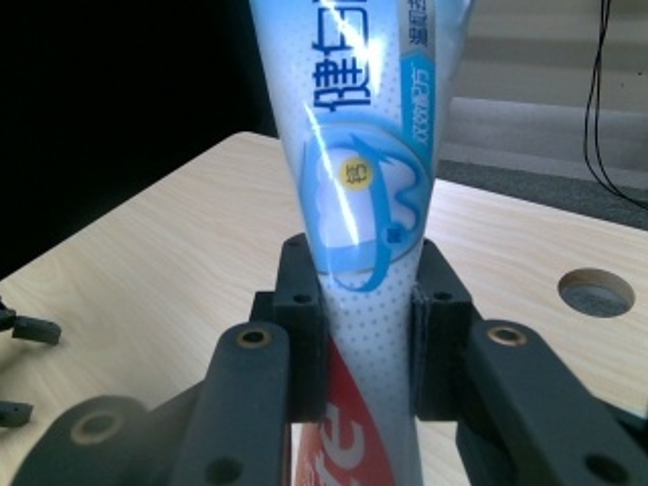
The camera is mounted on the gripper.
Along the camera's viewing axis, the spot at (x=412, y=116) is 77 mm out.
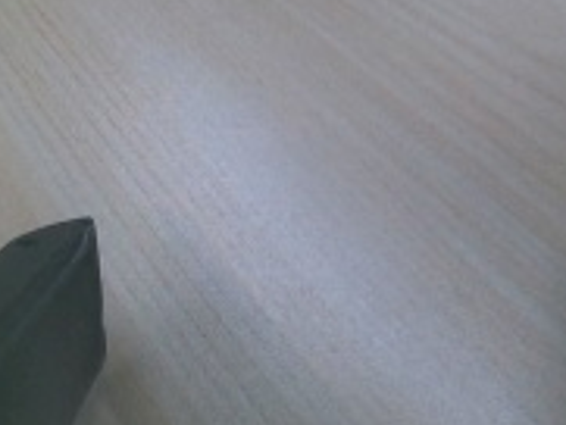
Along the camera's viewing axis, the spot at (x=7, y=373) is 68 mm out.
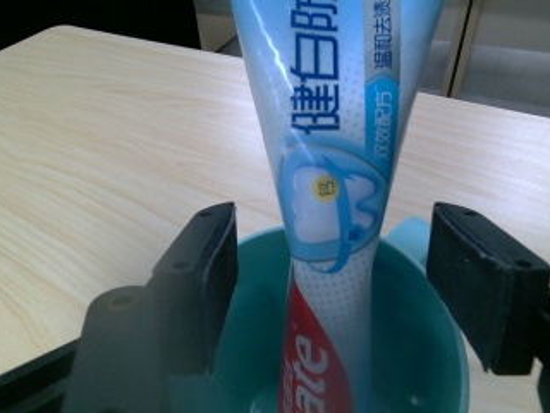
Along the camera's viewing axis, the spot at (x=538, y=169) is 261 mm out.
